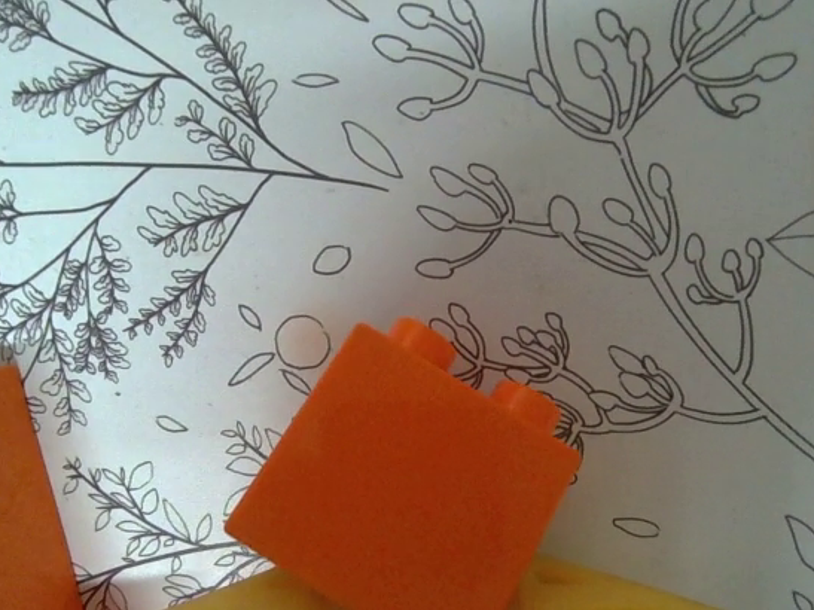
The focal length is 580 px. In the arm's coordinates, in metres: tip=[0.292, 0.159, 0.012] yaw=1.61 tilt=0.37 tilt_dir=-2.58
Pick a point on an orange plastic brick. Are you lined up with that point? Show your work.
Orange plastic brick: at (407, 494)
Going straight down, the gripper lands at: (423, 574)
Offset right in the image ≈ 0.003 m
Offset up in the image ≈ 0.021 m
Image right, in the arm's axes = (cos(yaw), sin(yaw)) = (cos(1.61), sin(1.61)) = (-0.039, 0.999)
Image up, in the arm's axes = (-sin(yaw), cos(yaw)) = (-0.999, -0.039)
Move = offset right × image right + offset up × image up = 0.003 × (-0.039, 0.999) + 0.021 × (-0.999, -0.039) = (-0.021, 0.002) m
New position = tip + move = (0.292, 0.159) + (-0.021, 0.002) = (0.271, 0.161) m
Distance to move = √((-0.021)² + 0.002²) = 0.021 m
Lined up (within 0.02 m)? 0.021 ≥ 0.02, so no
